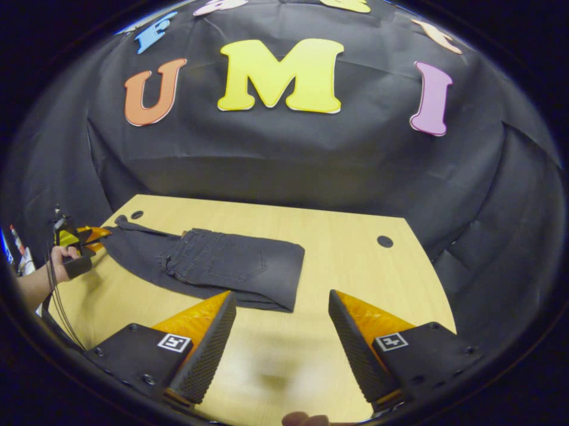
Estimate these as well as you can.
Prompt: How far is the spot at pixel (x=430, y=279) from where the picture was taken?
Response: 38.3 cm

Prompt: For this image, determine the depth of the spot at pixel (x=439, y=250).
Response: 72.2 cm

Prompt: From the camera, how far is the spot at pixel (x=225, y=244)?
Response: 42.2 cm

Prompt: What distance separates the spot at pixel (x=328, y=264) from the camera?
Response: 45.1 cm

Prompt: So how far away from us is the spot at pixel (x=365, y=320) in this picture?
Response: 9.0 cm

Prompt: Less than 40 cm between the lens and the spot at pixel (x=319, y=206)? Yes or no?
Response: no

